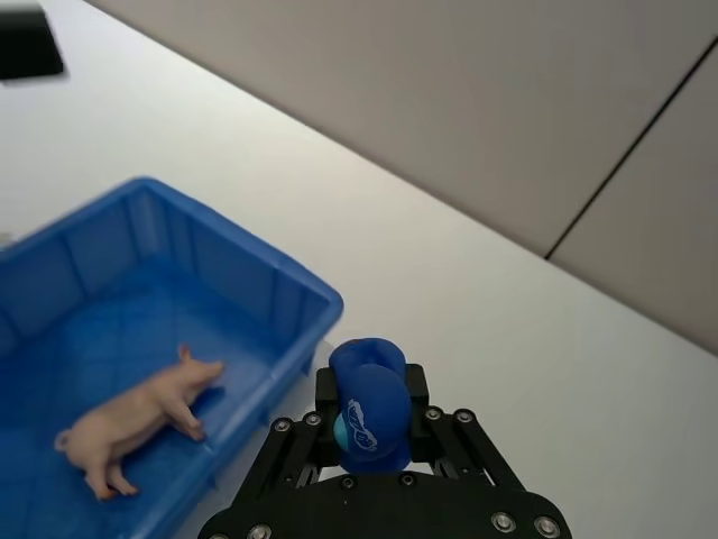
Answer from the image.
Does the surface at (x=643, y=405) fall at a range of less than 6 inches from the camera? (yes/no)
No.
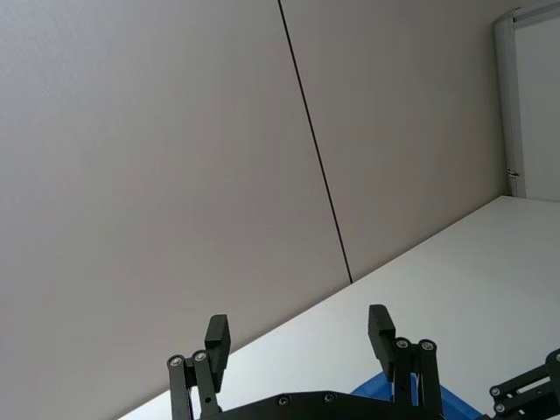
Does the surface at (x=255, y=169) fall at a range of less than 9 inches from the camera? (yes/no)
No.
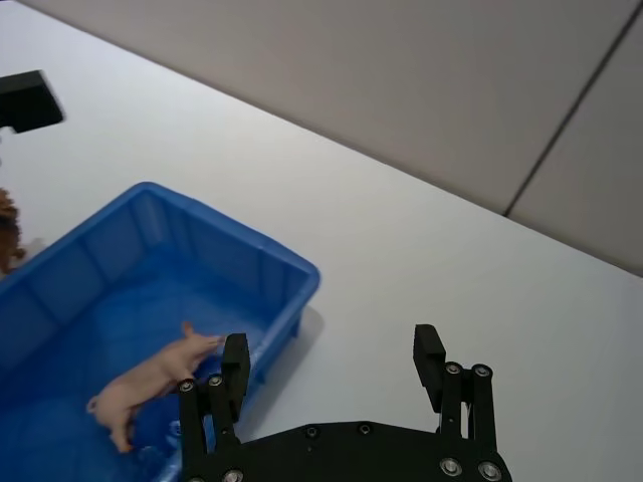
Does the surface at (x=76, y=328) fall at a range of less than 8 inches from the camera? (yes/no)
No.
